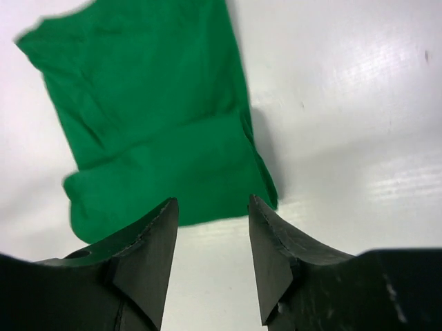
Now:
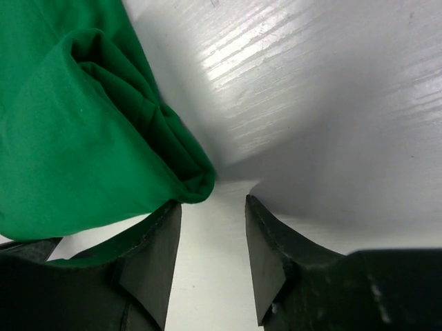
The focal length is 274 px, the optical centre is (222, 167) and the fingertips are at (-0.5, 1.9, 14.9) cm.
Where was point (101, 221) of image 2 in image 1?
[195, 222]
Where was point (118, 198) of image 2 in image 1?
[218, 206]
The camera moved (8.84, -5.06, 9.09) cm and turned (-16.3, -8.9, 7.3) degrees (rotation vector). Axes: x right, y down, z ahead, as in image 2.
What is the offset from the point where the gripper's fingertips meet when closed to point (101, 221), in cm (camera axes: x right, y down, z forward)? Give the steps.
Same point in image 1: (195, 222)
Lens distortion: small
Without the rotation = (195, 222) rotated by (16.3, 8.9, -7.3) degrees = (240, 144)
Disparity in x = 240 - 101 = 139 px
Pixels from centre = 240 - 222 = 18 px
Depth = (focal length * move right - pixels from centre * move ahead) / disparity = (274 * 8.84 - 18 * 9.09) / 139 = (2422.16 - 163.62) / 139 = 2258.54 / 139 = 16.2 cm
Right of the camera = (x - centre x) * depth / focal length = (101 - 222) * 16.2 / 274 = -7.2 cm
Down from the camera = (y - centre y) * depth / focal length = (221 - 167) * 16.2 / 274 = 3.2 cm
From the fingertips = (right, down, depth) - fingertips = (-7.2, 3.2, 16.2) - (-0.5, 1.9, 14.9) = (-6.7, 1.3, 1.3) cm
Is that point where the fingertips would close? no
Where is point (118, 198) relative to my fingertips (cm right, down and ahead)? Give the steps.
Same point in image 1: (218, 206)
Lens distortion: small
Without the rotation = (218, 206) rotated by (16.3, 8.9, -7.3) degrees = (261, 125)
Disparity in x = 261 - 118 = 143 px
Pixels from centre = 261 - 222 = 39 px
Depth = (focal length * move right - pixels from centre * move ahead) / disparity = (274 * 8.84 - 39 * 9.09) / 143 = (2422.16 - 354.51) / 143 = 2067.65 / 143 = 14.5 cm
Right of the camera = (x - centre x) * depth / focal length = (118 - 222) * 14.5 / 274 = -5.5 cm
Down from the camera = (y - centre y) * depth / focal length = (198 - 167) * 14.5 / 274 = 1.6 cm
From the fingertips = (right, down, depth) - fingertips = (-5.5, 1.6, 14.5) - (-0.5, 1.9, 14.9) = (-5.0, -0.3, -0.4) cm
Is that point where the fingertips would close? maybe
